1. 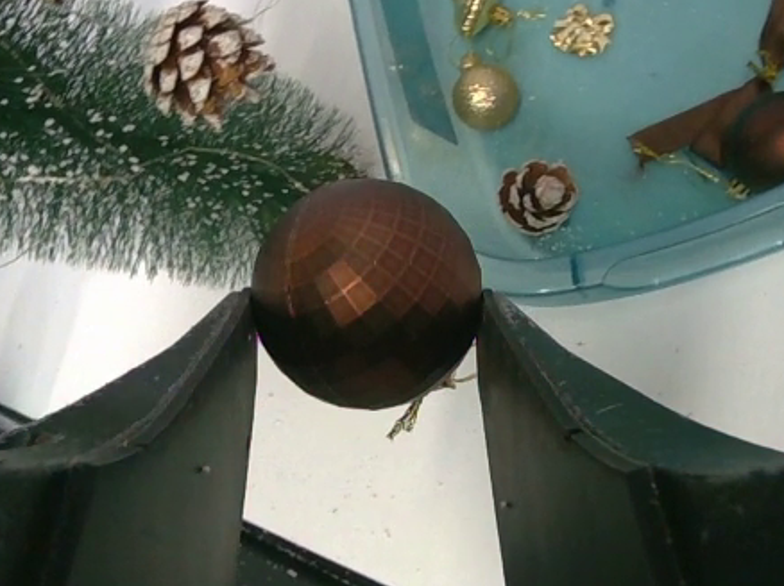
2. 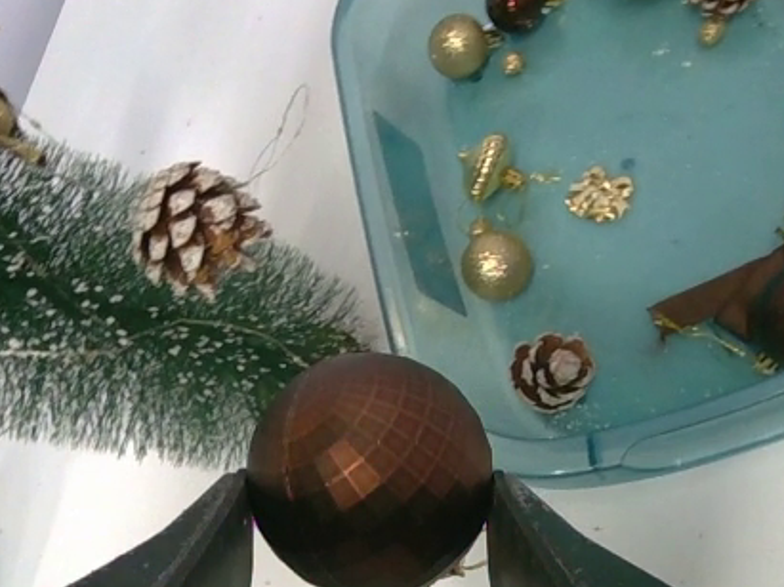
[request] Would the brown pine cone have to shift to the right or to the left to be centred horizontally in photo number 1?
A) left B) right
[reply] A
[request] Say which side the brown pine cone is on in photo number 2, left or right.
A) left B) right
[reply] B
